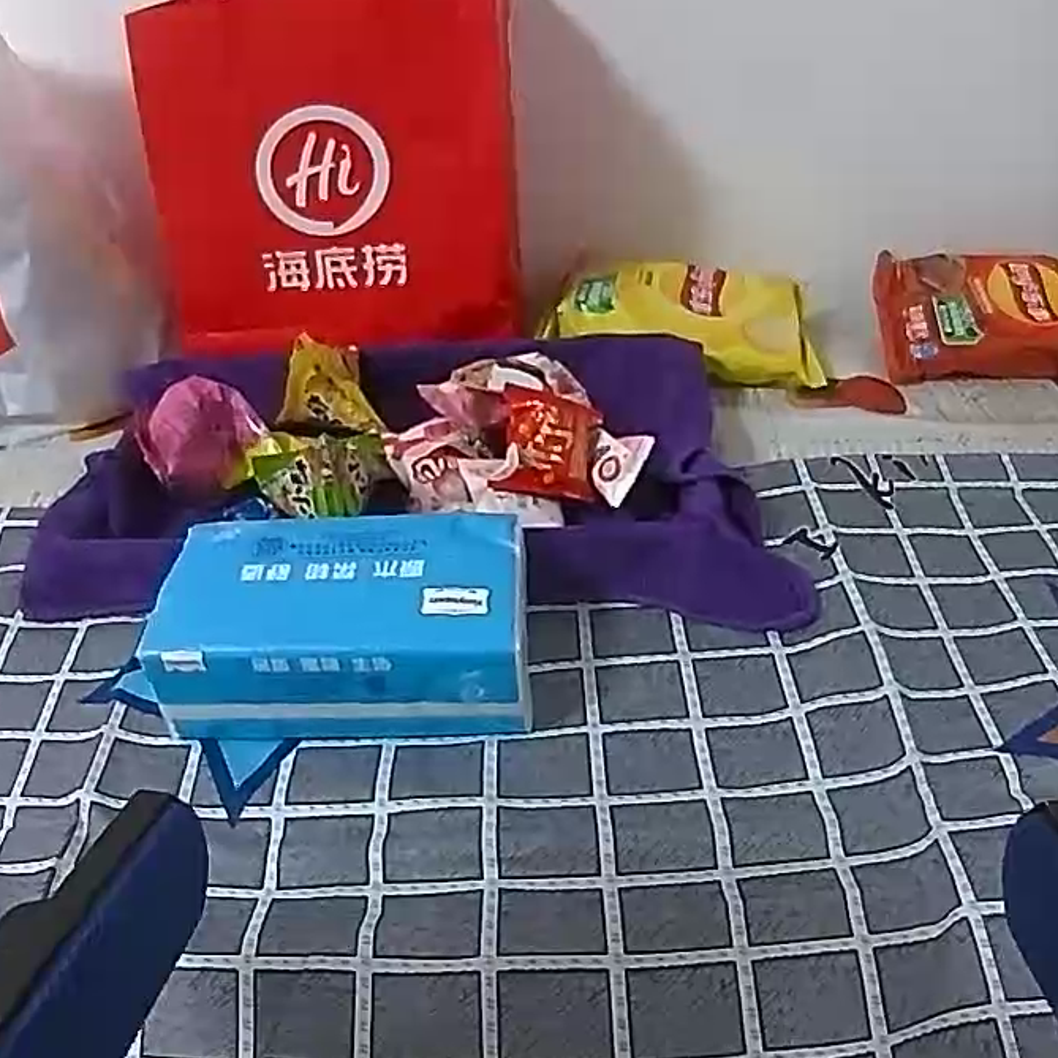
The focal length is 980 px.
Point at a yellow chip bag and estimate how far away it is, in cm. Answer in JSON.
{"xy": [748, 320], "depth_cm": 63.8}
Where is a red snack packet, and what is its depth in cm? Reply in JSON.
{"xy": [547, 427], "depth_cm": 49.8}
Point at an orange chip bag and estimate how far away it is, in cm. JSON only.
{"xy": [951, 312], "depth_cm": 65.0}
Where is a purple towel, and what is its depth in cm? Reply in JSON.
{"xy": [687, 533], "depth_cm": 44.4}
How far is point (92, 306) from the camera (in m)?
0.562
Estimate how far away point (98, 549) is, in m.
0.438
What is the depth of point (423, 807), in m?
0.361
